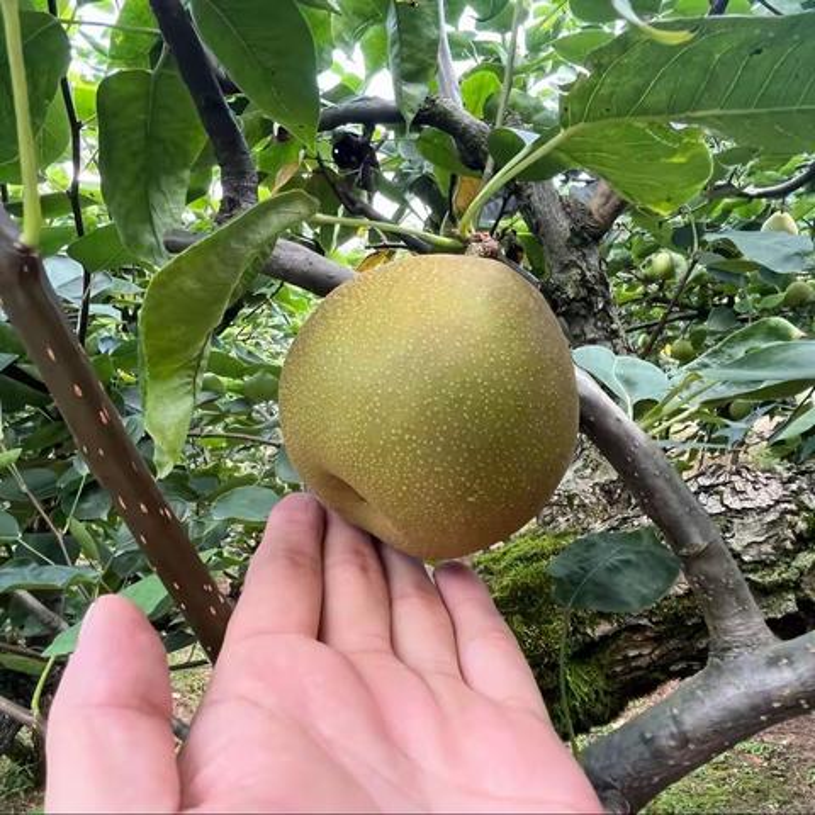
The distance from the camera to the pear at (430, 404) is 467 mm.
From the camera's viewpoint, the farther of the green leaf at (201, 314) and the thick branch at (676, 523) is the thick branch.
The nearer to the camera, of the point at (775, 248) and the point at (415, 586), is the point at (415, 586).
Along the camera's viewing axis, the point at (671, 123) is 505 mm out.
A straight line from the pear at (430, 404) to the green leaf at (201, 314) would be 85 mm long.
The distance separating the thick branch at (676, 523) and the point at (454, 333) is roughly 147 mm.
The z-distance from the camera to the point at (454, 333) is 471 mm.
